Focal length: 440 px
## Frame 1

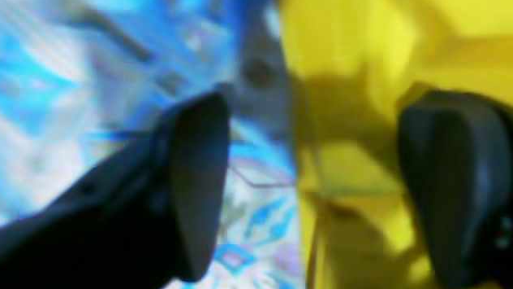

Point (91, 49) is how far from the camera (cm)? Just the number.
15.1
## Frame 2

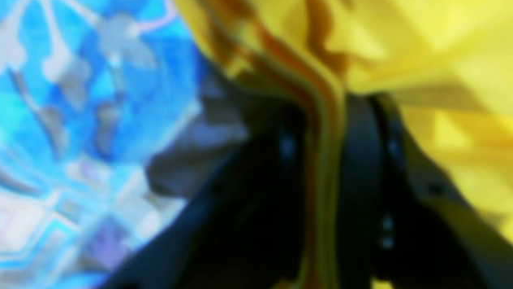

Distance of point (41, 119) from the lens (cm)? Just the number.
13.1
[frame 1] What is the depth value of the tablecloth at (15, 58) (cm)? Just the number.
16.1
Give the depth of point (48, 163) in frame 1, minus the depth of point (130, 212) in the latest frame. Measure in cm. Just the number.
3.9
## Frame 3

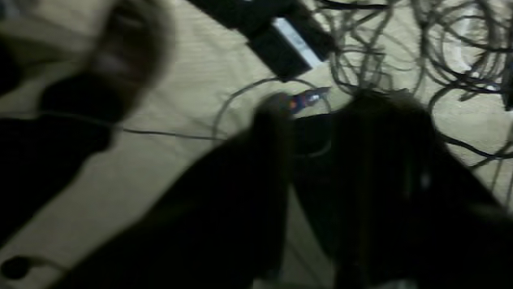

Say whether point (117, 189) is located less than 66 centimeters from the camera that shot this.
No
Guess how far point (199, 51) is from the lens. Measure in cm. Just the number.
63.0
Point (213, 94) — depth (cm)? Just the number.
66.4
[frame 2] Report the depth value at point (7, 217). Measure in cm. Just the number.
14.6
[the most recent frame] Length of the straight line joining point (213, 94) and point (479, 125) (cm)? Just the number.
37.6
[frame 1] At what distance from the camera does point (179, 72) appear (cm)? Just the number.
14.6
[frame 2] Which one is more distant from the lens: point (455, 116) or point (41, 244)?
point (41, 244)
